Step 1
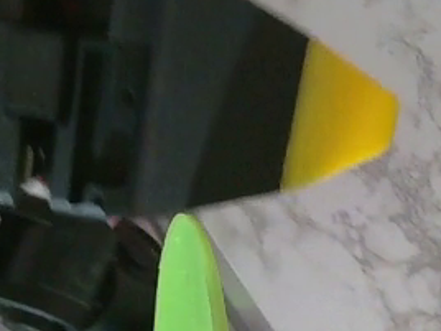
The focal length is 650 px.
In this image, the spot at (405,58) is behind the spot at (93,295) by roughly 9.6 cm.
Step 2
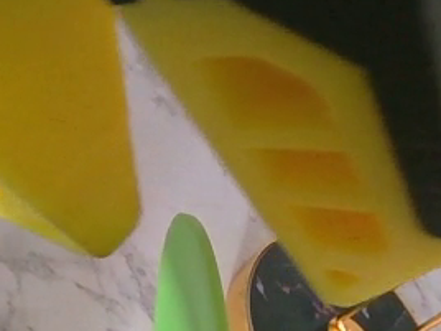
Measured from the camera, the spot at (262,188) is 7.1 cm away.
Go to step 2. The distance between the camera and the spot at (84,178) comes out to 11.9 cm.
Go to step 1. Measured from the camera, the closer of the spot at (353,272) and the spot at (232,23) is the spot at (232,23).
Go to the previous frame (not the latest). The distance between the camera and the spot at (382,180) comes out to 43.9 cm.
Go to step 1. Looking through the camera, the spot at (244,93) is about 14.3 cm away.
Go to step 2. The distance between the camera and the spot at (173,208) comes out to 39.9 cm.
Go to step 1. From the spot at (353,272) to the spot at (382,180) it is 6.8 cm.
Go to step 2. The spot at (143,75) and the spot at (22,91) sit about 36.5 cm from each other.
